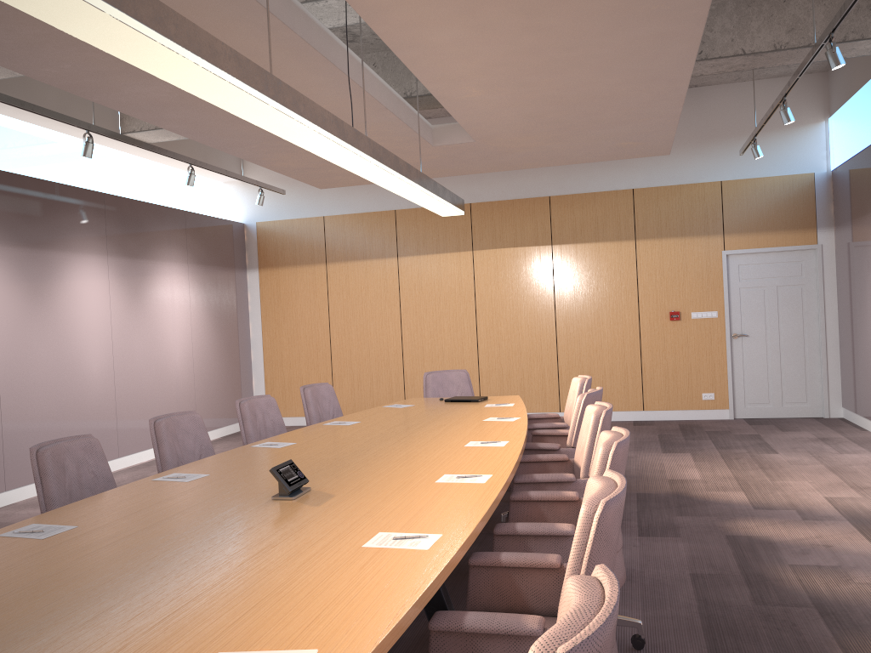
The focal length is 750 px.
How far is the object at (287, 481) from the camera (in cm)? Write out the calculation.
Edges: (269, 470), (309, 490)
Actual size ≈ 19.6 cm
Size in pixels = sqrt((309 - 269)^2 + (490 - 470)^2) = 45 px
Distance = focal length * actual size / size in pixels = 750 * 19.6 / 45 = 326.7 cm
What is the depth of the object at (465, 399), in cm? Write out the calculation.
Edges: (442, 399), (488, 399)
Actual size ≈ 39.7 cm
Size in pixels = 488 - 442 = 46 px
Distance = focal length * actual size / size in pixels = 750 * 39.7 / 46 = 647.3 cm
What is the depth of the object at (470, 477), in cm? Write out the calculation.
Edges: (456, 477), (482, 476)
Actual size ≈ 12.1 cm
Size in pixels = sqrt((482 - 456)^2 + (477 - 476)^2) = 26 px
Distance = focal length * actual size / size in pixels = 750 * 12.1 / 26 = 349.0 cm
